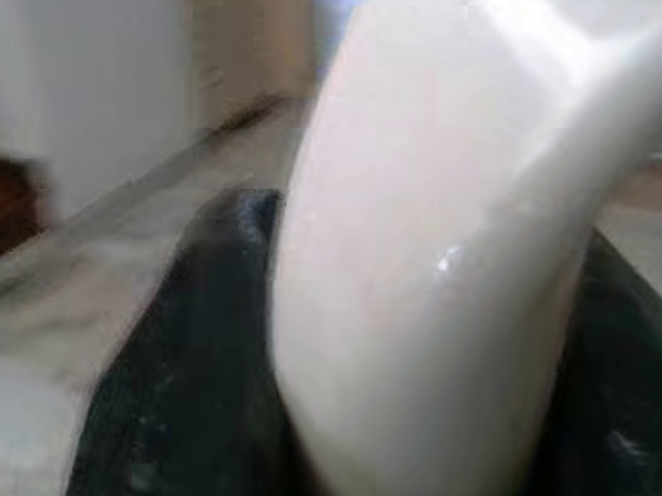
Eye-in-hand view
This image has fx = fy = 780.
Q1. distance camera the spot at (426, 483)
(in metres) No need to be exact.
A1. ~0.06 metres

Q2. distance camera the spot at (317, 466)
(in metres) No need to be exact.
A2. ~0.06 metres

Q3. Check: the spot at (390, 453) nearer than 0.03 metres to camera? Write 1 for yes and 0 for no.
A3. 0

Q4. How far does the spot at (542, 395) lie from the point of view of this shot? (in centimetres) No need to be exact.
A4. ~6 centimetres

